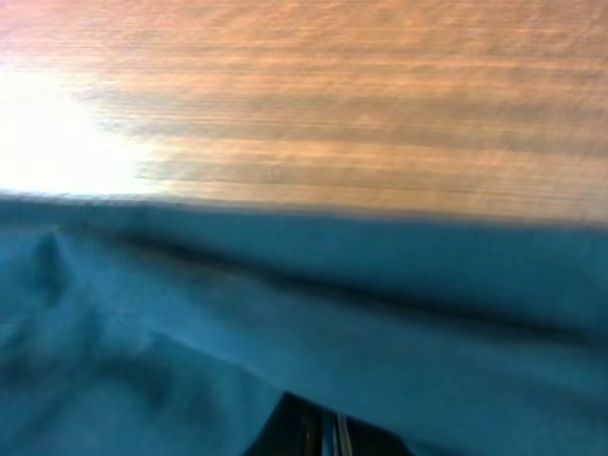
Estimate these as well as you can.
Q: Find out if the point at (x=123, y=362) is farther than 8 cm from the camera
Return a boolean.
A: true
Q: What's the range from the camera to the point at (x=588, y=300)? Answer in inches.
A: I'd estimate 4.1 in.
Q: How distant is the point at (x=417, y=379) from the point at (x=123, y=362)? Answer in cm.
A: Estimated: 8.5 cm.
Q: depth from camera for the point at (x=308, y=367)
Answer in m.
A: It's about 0.111 m away.
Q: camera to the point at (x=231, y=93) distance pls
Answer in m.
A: The depth is 0.116 m.
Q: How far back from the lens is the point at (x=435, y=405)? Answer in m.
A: Approximately 0.107 m.
